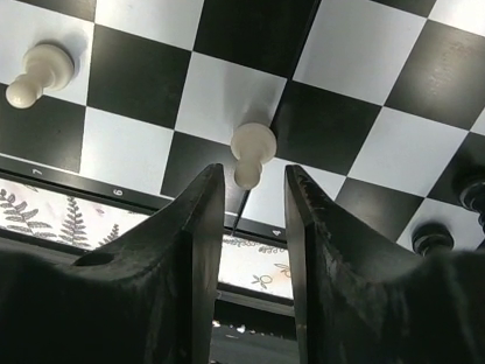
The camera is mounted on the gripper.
> Tell me the width of the cream pawn near (253, 149) in the real world.
1.3 cm
> Report the depth value at the cream pawn near (253, 149).
15.3 cm
